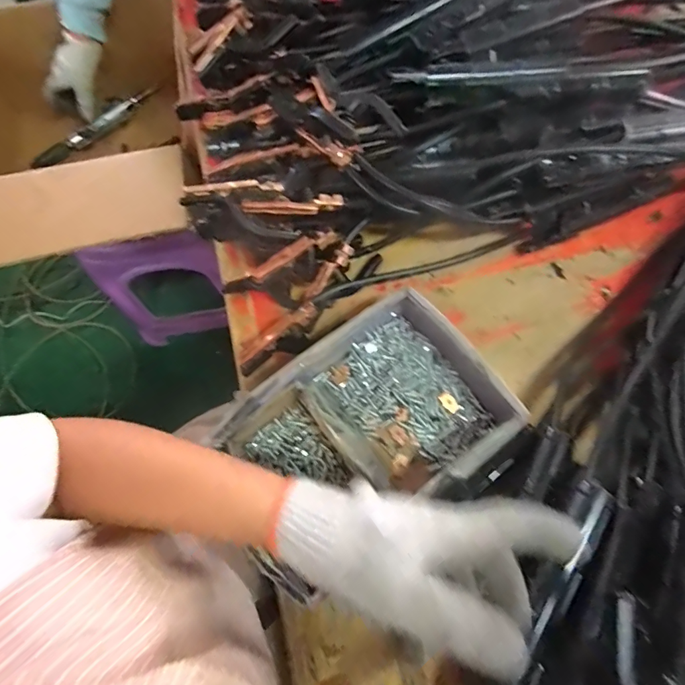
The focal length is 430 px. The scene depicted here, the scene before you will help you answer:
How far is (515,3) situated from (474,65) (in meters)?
0.117

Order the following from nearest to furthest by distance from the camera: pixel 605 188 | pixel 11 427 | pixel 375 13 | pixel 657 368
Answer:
pixel 11 427 < pixel 657 368 < pixel 605 188 < pixel 375 13

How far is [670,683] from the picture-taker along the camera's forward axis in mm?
249

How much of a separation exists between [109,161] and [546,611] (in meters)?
0.752

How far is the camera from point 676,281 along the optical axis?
446mm

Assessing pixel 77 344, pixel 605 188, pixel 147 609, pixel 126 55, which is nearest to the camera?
pixel 147 609

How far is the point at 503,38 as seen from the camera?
0.461 metres

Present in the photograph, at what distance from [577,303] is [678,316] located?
0.308 feet

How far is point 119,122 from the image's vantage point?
897 mm

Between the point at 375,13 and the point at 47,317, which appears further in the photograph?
the point at 47,317

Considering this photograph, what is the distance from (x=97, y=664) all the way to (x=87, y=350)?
1.287 meters

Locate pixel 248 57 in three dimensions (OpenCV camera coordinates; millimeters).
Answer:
(-103, -314, 472)

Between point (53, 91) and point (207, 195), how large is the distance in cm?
64.4

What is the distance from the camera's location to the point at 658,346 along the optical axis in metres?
0.398

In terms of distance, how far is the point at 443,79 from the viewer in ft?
1.484

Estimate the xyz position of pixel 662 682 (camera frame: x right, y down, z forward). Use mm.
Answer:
(188, 199, 251)

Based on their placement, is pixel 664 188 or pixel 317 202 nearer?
pixel 317 202

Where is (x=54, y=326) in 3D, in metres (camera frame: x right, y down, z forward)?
(-0.865, -0.047, 1.287)

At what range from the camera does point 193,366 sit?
1318 mm

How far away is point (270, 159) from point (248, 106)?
6.7 centimetres

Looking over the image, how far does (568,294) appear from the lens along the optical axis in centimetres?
48.2

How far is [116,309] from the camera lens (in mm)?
1286

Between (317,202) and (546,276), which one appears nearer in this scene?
(317,202)
